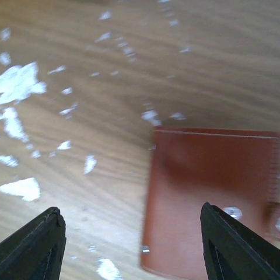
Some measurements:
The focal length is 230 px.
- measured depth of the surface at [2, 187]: 18.1 cm.
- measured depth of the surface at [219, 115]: 16.7 cm.
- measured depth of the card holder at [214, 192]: 14.7 cm.
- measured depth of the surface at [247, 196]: 14.3 cm.
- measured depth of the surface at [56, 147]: 17.7 cm.
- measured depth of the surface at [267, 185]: 14.0 cm.
